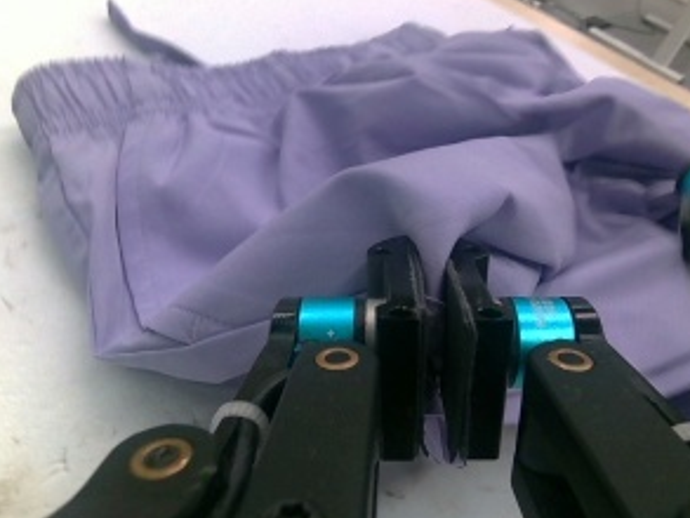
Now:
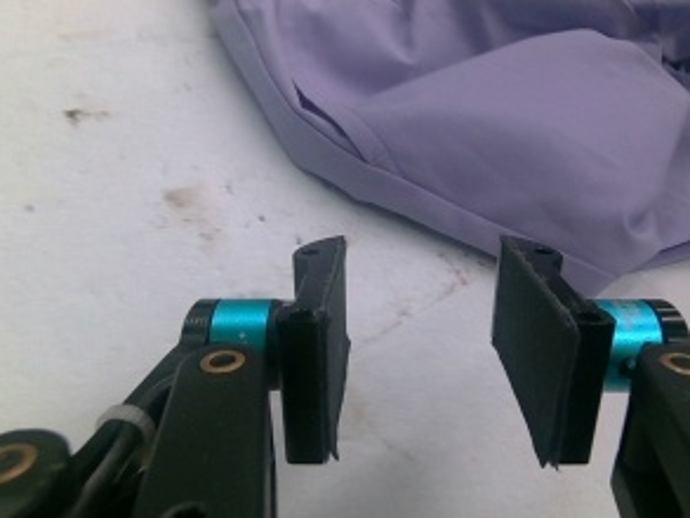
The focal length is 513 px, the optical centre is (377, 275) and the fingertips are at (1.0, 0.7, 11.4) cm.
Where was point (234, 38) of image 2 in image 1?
[66, 238]
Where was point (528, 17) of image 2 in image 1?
[410, 139]
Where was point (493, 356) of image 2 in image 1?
out of view
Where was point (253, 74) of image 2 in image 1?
[88, 287]
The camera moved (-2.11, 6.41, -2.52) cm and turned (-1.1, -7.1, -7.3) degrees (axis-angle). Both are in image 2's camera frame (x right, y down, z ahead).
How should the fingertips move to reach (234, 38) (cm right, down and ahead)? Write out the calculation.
In image 1: (66, 238)
Lens distortion: small
Corrected for the turn = (66, 238) rotated by (1.1, 7.1, 7.3) degrees = (154, 198)
Shift in y = 198 − 38 = 160 px
Pixels from centre = 198 − 275 = -77 px
Depth = (focal length × move down − pixels from centre × move ahead) ÷ shift = (513 × 6.41 − (-77) × (-2.52)) ÷ 160 = (3288.33 − 194.04) ÷ 160 = 3094.29 ÷ 160 = 19.3 cm
Right of the camera = (x − centre x) × depth ÷ focal length = (234 − 377) × 19.3 ÷ 513 = -5.4 cm
Down from the camera = (y − centre y) × depth ÷ focal length = (38 − 275) × 19.3 ÷ 513 = -8.9 cm
From the fingertips = (right, down, depth) − fingertips = (-5.4, -8.9, 19.3) − (1.0, 0.7, 11.4) = (-6.4, -9.6, 7.9) cm
Would closing now pinch that exact spot? no
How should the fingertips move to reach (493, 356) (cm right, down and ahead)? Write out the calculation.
In image 1: out of view, so can't triangulate
Estimated depth ≈ 14.8 cm
Right of the camera = (x − centre x) × depth ÷ focal length = (493 − 377) × 14.8 ÷ 513 = 3.3 cm
Down from the camera = (y − centre y) × depth ÷ focal length = (356 − 275) × 14.8 ÷ 513 = 2.3 cm
From the fingertips = (right, down, depth) − fingertips = (3.3, 2.3, 14.8) − (1.0, 0.7, 11.4) = (2.3, 1.6, 3.4) cm
Would closing now pinch that exact spot? no
